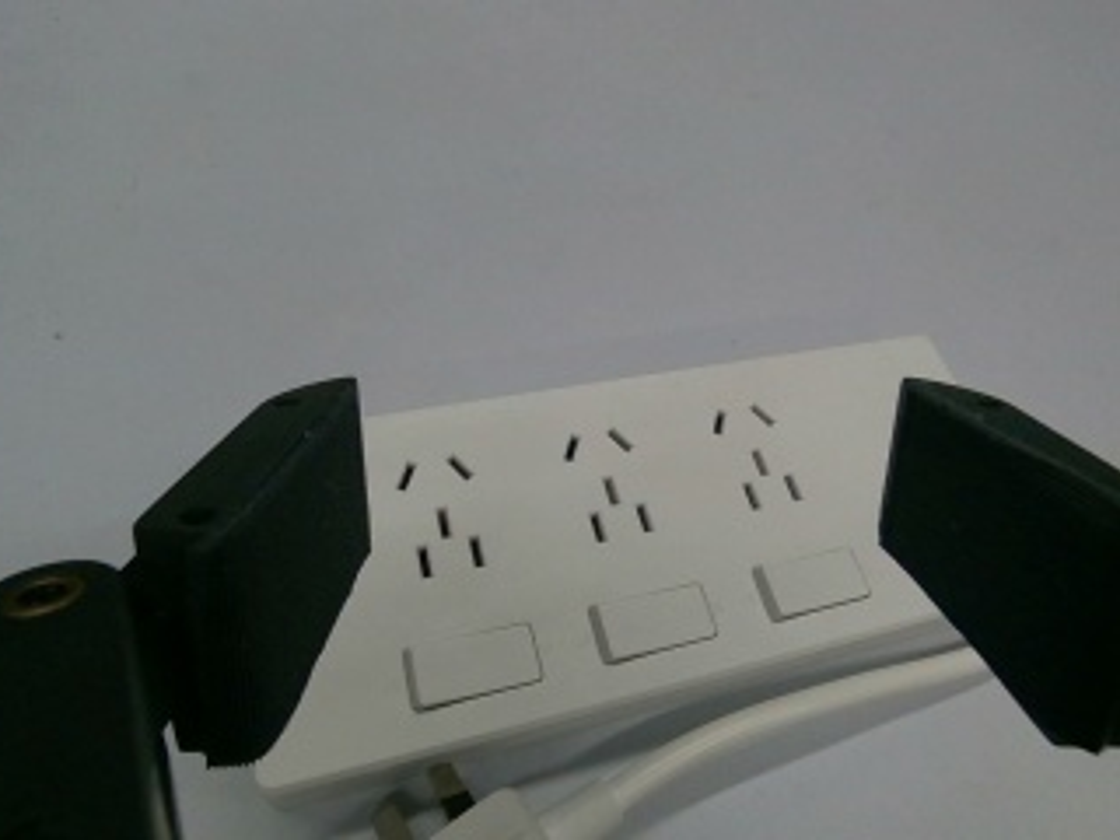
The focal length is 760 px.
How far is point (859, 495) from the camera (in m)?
0.212
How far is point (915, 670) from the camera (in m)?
0.200
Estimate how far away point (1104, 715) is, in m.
0.076
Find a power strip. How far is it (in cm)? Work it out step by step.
Position in the image: (631, 568)
Edge pixels: (567, 389), (628, 716)
Apparent size = sqrt((628 - 567)**2 + (716 - 389)**2) = 333 px
True size ~ 8.8 cm
Distance = focal length * true size / apparent size = 760 * 8.8 / 333 = 20.1 cm
